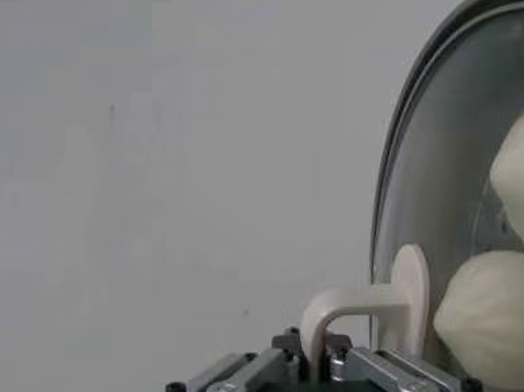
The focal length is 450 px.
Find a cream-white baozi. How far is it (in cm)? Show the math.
Pixel: (497, 316)
Edges: (497, 251), (497, 387)
Apparent size = 387 - 251 = 136 px
Real size ≈ 7.2 cm
Distance = focal length · real size / apparent size = 450 · 7.2 / 136 = 23.8 cm
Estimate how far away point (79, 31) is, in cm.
46.4
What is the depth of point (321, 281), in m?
0.511
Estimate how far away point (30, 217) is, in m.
0.494
